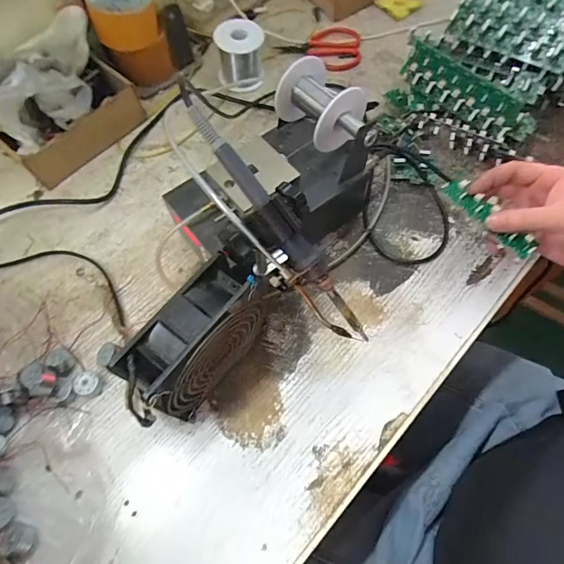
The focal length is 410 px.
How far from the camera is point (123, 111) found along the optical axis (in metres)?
0.501

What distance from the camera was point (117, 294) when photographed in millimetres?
439

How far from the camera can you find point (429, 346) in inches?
15.83

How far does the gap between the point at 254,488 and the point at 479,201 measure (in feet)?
1.098

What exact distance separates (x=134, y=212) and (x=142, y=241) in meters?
0.041

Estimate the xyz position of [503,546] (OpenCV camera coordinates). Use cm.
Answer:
(19.6, 23.4, 36.1)

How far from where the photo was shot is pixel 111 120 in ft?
1.628

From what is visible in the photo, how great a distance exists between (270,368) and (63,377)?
0.648 feet

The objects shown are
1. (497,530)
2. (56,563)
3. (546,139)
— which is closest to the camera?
(56,563)

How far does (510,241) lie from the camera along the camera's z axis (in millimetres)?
369

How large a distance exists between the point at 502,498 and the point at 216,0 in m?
0.741

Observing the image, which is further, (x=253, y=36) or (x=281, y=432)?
(x=253, y=36)

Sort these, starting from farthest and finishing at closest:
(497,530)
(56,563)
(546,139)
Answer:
(546,139), (497,530), (56,563)

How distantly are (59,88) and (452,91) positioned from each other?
0.433 metres

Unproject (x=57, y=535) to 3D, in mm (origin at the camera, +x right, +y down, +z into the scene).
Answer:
(-186, 211, 338)

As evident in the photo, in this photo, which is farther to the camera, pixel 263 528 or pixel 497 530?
pixel 497 530

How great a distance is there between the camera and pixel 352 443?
36.5 cm

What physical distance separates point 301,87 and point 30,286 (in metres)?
0.355

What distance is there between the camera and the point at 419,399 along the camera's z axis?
37.8 cm

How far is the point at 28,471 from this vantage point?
0.359m

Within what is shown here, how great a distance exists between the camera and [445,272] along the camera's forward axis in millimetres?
435

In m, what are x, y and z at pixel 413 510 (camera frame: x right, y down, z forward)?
(0.142, 0.247, 0.441)
